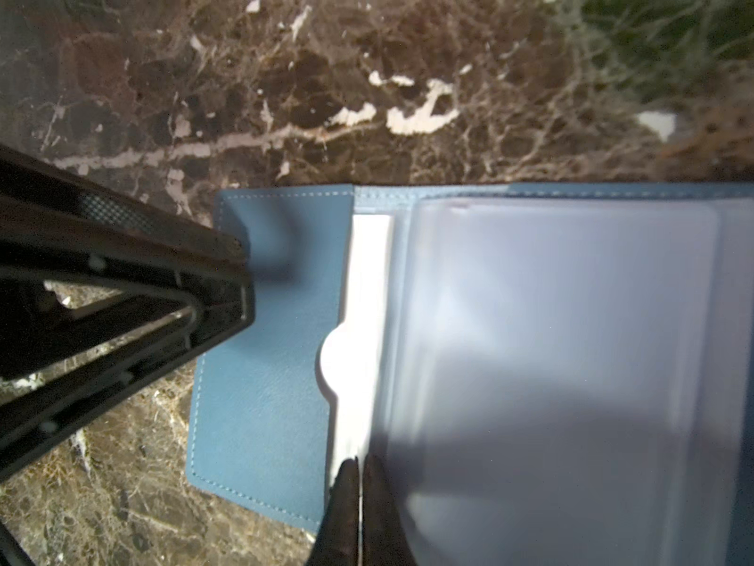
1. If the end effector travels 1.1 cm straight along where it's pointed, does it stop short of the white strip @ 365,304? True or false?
true
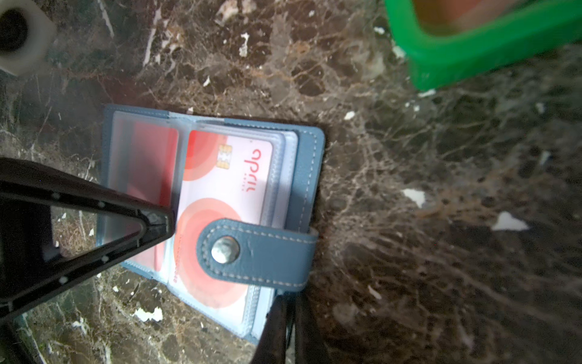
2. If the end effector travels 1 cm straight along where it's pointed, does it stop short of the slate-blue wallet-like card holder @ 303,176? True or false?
true
